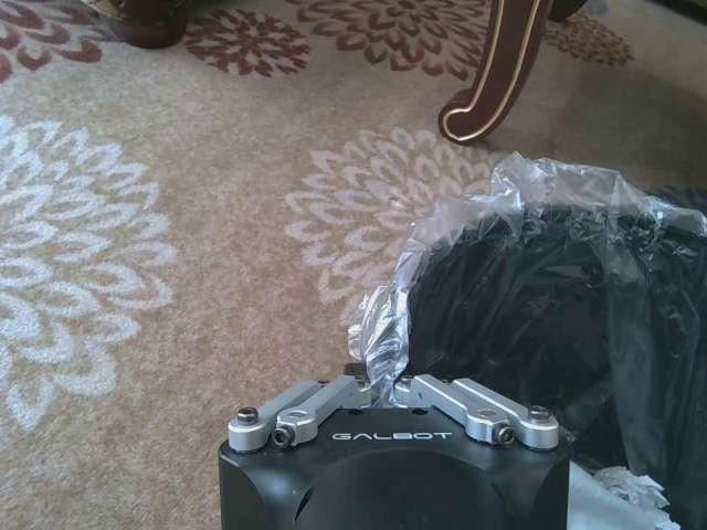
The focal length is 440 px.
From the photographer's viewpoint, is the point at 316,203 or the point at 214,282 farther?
the point at 316,203

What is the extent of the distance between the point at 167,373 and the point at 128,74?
0.48 metres

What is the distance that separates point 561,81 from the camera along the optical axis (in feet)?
3.04

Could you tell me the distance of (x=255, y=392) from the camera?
1.354 ft

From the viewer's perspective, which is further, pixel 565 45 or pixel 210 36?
pixel 565 45

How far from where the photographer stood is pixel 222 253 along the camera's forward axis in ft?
1.63

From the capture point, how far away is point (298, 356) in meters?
0.44

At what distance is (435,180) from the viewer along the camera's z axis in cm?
64.8

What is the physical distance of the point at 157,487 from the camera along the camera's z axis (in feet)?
1.15

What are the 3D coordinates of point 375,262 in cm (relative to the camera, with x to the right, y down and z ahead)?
(2.5, -1.0, 53.4)

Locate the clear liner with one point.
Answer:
(464, 232)

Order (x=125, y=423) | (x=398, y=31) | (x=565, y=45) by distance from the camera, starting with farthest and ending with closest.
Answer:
(x=565, y=45)
(x=398, y=31)
(x=125, y=423)

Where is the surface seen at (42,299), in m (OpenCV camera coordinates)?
(-0.305, 0.029, 0.421)

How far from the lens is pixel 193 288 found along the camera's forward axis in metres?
0.46

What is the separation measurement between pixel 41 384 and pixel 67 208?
0.21 m

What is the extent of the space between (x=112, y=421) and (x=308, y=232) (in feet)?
0.94

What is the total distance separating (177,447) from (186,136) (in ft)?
1.35

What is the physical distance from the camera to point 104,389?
386 millimetres
